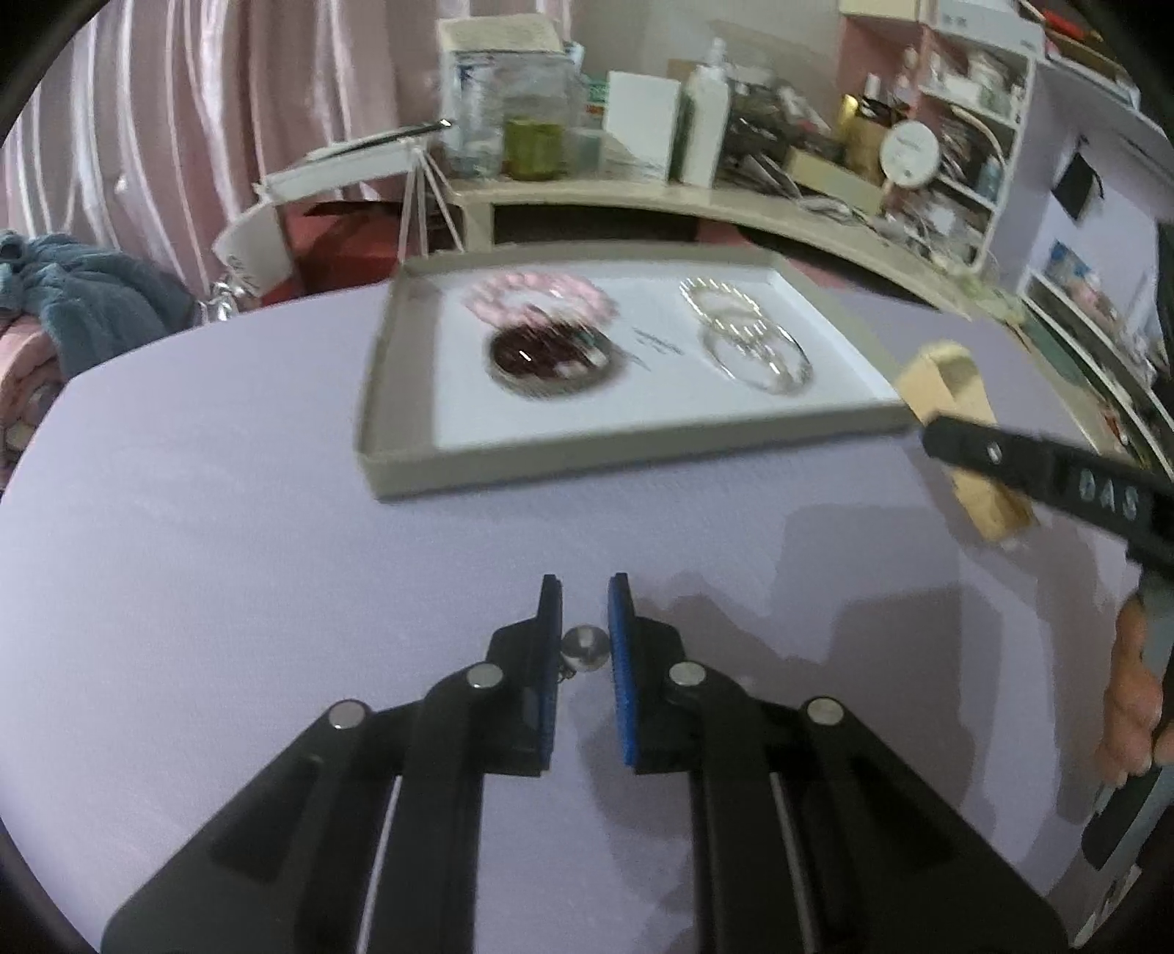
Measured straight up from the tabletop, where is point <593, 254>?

0.022 metres

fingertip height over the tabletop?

0.021 metres

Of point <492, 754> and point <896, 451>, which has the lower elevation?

point <896, 451>

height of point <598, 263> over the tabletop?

0.016 metres

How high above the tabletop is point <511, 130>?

0.083 metres

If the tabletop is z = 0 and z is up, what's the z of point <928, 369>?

0.076 metres

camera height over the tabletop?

0.143 metres

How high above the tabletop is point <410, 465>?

0.021 metres

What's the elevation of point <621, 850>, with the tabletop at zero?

0.000 metres

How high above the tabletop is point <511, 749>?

0.069 metres

